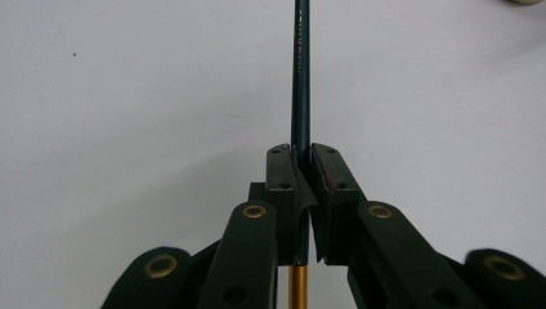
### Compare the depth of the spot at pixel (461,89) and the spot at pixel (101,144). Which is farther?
The spot at pixel (461,89)

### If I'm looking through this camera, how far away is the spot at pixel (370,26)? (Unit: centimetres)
20 centimetres

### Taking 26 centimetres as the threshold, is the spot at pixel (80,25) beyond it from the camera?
No

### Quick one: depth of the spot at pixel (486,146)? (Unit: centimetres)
18 centimetres

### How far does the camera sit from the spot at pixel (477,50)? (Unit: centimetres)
20 centimetres

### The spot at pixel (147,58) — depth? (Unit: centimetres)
17 centimetres

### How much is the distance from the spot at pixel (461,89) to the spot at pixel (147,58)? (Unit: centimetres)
21 centimetres

